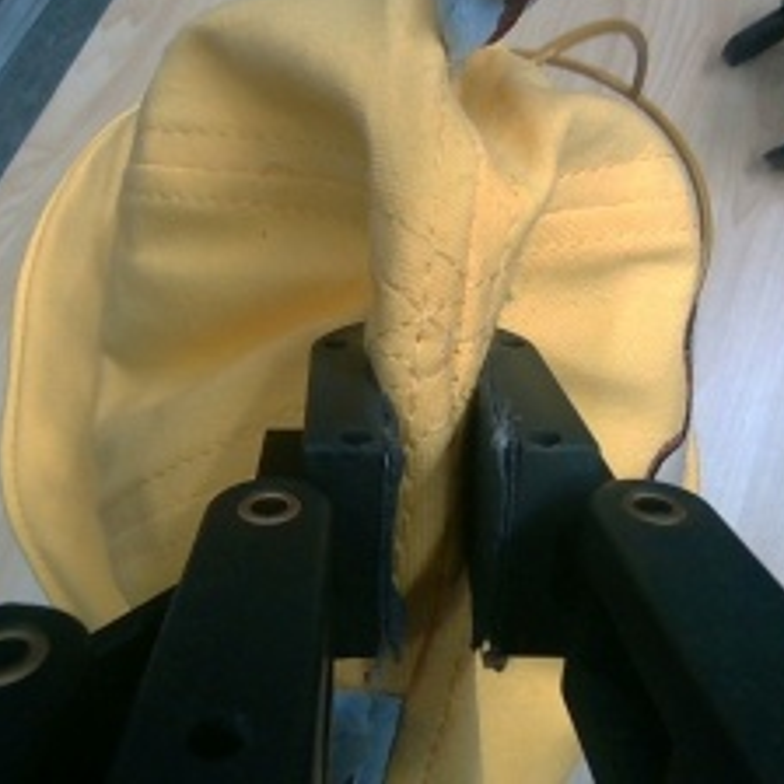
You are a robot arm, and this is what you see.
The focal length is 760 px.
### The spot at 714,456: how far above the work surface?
About 0.000 metres

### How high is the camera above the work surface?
About 0.449 metres

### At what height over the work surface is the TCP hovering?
About 0.338 metres

